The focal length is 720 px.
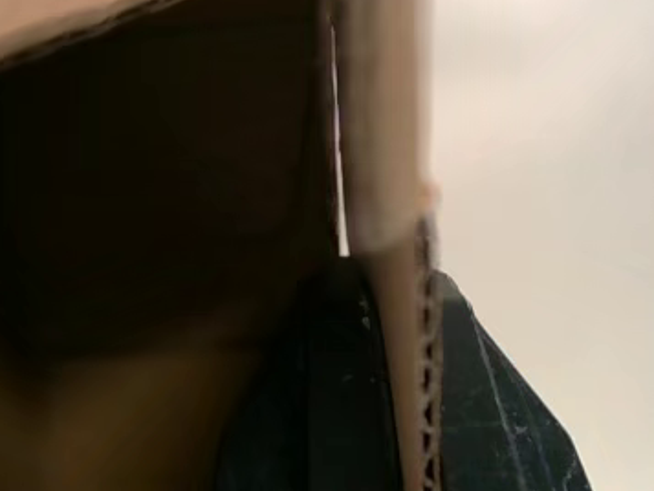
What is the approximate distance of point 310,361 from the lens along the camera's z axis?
7.1cm

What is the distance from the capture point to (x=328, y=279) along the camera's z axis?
0.082 meters

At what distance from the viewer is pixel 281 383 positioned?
7.2 centimetres

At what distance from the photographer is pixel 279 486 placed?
63 millimetres
